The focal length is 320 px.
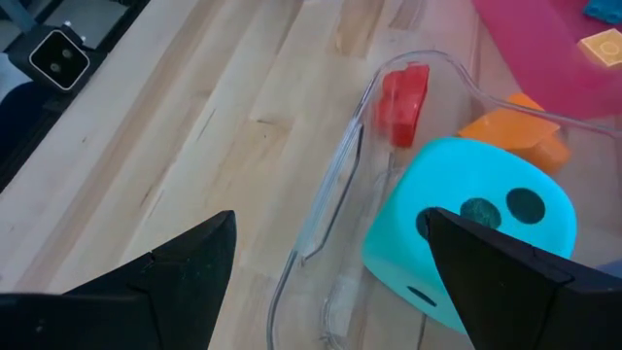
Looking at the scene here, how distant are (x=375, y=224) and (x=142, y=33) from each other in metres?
0.345

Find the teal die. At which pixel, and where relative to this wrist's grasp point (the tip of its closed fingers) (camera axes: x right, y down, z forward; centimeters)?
(452, 180), offset (5.9, -1.5, 4.5)

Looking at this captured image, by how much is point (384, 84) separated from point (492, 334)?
217 millimetres

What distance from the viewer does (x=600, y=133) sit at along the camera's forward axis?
0.248 meters

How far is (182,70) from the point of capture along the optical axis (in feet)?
1.055

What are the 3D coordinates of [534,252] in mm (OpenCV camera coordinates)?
(52, 18, 72)

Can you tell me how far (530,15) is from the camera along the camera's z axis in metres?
0.242

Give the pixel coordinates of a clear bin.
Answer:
(321,224)

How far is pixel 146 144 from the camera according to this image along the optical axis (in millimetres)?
286

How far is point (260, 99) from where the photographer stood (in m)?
0.295

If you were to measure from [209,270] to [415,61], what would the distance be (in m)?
0.282

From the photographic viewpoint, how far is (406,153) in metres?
0.257

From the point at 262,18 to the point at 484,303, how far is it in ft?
1.135

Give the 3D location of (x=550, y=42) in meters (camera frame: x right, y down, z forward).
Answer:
(0.174, -0.095, 0.226)

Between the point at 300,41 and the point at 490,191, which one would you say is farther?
the point at 300,41

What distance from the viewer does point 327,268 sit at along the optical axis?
0.224m

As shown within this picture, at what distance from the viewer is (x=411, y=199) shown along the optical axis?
152mm

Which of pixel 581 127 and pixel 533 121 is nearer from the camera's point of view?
pixel 533 121

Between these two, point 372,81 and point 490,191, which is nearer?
point 490,191
